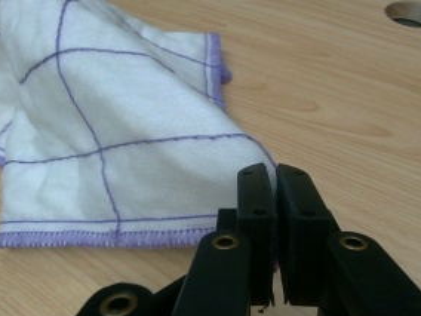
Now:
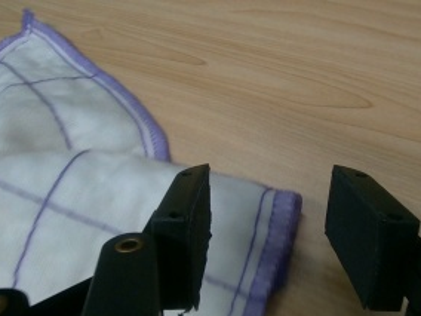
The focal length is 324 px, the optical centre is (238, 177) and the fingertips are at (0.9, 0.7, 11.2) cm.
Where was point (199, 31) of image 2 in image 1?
[221, 9]
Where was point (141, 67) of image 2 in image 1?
[179, 22]
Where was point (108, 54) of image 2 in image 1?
[154, 12]
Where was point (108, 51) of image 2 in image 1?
[154, 11]
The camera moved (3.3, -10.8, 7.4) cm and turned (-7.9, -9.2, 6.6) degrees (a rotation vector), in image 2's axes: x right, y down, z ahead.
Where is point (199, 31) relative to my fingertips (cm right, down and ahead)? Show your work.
Match in image 1: (221, 9)
Lens distortion: small
Without the rotation = (221, 9) rotated by (7.9, 9.2, -6.6) degrees = (250, -52)
Disparity in y = -52 − 31 = -83 px
Pixels from centre = -52 − 177 = -229 px
Depth = (focal length × move down − pixels from centre × move ahead) ÷ disparity = (324 × (-10.8) − (-229) × 7.4) ÷ (-83) = (-3499.2 − (-1694.6)) ÷ (-83) = -1804.6 ÷ (-83) = 21.7 cm
Right of the camera = (x − centre x) × depth ÷ focal length = (199 − 238) × 21.7 ÷ 324 = -2.6 cm
Down from the camera = (y − centre y) × depth ÷ focal length = (31 − 177) × 21.7 ÷ 324 = -9.8 cm
Offset = (right, down, depth) − fingertips = (-2.6, -9.8, 21.7) − (0.9, 0.7, 11.2) = (-3.5, -10.5, 10.5) cm
If I closed now, would that point be between the fingertips? no
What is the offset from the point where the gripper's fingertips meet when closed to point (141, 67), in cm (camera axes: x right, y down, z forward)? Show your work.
Match in image 1: (179, 22)
Lens distortion: small
Without the rotation = (179, 22) rotated by (7.9, 9.2, -6.6) degrees = (208, -27)
Disparity in y = -27 − 67 = -94 px
Pixels from centre = -27 − 177 = -204 px
Depth = (focal length × move down − pixels from centre × move ahead) ÷ disparity = (324 × (-10.8) − (-204) × 7.4) ÷ (-94) = (-3499.2 − (-1509.6)) ÷ (-94) = -1989.6 ÷ (-94) = 21.2 cm
Right of the camera = (x − centre x) × depth ÷ focal length = (141 − 238) × 21.2 ÷ 324 = -6.3 cm
Down from the camera = (y − centre y) × depth ÷ focal length = (67 − 177) × 21.2 ÷ 324 = -7.2 cm
Offset = (right, down, depth) − fingertips = (-6.3, -7.2, 21.2) − (0.9, 0.7, 11.2) = (-7.2, -7.9, 10.0) cm
If I closed now, would that point be between the fingertips? no
